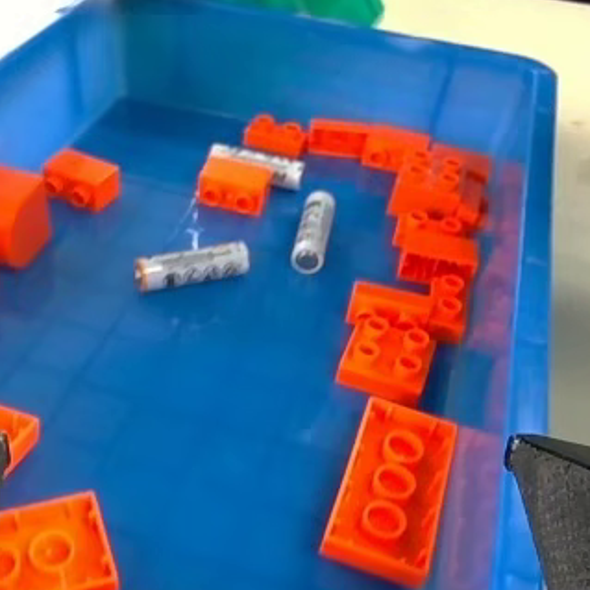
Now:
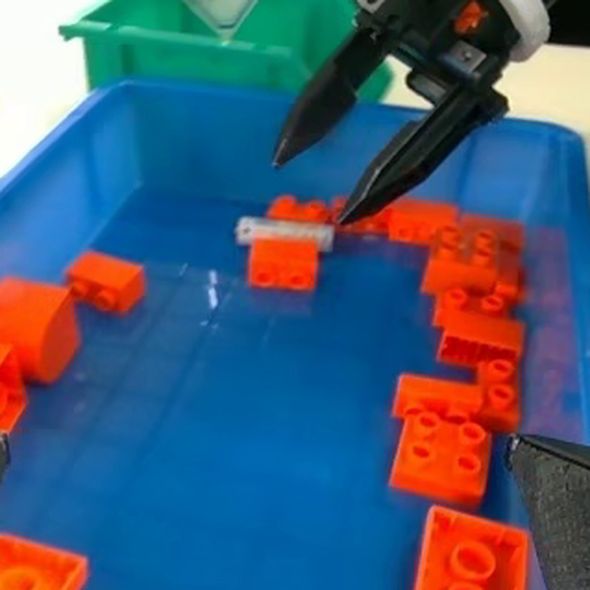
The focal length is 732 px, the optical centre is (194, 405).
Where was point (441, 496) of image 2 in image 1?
[381, 391]
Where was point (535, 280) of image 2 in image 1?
[496, 210]
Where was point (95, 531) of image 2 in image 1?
[51, 401]
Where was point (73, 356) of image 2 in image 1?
[43, 245]
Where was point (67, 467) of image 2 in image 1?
[29, 343]
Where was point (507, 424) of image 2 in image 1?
[452, 334]
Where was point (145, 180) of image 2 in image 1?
[128, 89]
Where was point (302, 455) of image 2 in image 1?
[255, 349]
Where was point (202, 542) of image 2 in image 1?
[152, 418]
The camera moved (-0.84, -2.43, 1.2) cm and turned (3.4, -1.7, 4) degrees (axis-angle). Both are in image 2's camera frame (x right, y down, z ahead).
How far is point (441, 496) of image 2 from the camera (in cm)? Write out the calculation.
Match in image 1: (381, 391)
Lens distortion: small
Corrected for the turn = (381, 391) rotated by (-3.4, 1.7, -4) degrees = (404, 421)
Disparity in y = 421 − 496 = -75 px
Pixels from centre = 421 − 405 = 16 px
Depth = (focal length × move down − pixels from centre × move ahead) / disparity = (732 × (-2.43) − 16 × 1.2) / (-75) = (-1778.76 − 19.2) / (-75) = -1797.96 / (-75) = 24.0 cm
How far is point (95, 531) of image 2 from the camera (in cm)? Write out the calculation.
Match in image 1: (51, 401)
Lens distortion: small
Corrected for the turn = (51, 401) rotated by (-3.4, 1.7, -4) degrees = (75, 454)
Disparity in y = 454 − 531 = -77 px
Pixels from centre = 454 − 405 = 49 px
Depth = (focal length × move down − pixels from centre × move ahead) / disparity = (732 × (-2.43) − 49 × 1.2) / (-77) = (-1778.76 − 58.8) / (-77) = -1837.56 / (-77) = 23.9 cm
